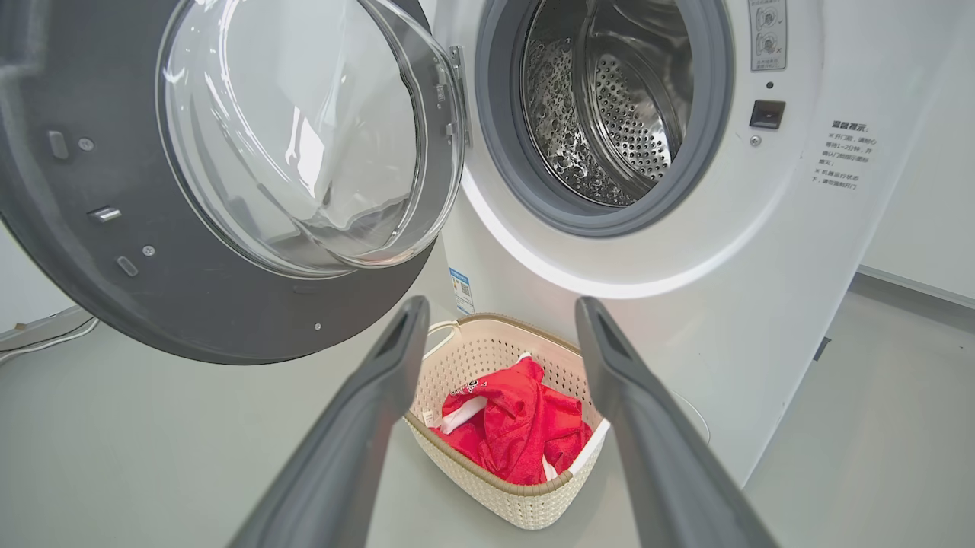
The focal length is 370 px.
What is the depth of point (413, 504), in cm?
49.8
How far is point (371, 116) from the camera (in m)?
0.34
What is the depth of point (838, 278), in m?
0.28
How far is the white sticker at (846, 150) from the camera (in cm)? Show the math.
Physical span: about 4.4 cm
Endpoints: (837, 187), (854, 122)
Apparent span = sqrt((854 - 837)^2 + (187 - 122)^2) = 67 px
Depth = focal length * physical span / apparent span = 370 * 4.4 / 67 = 24.3 cm
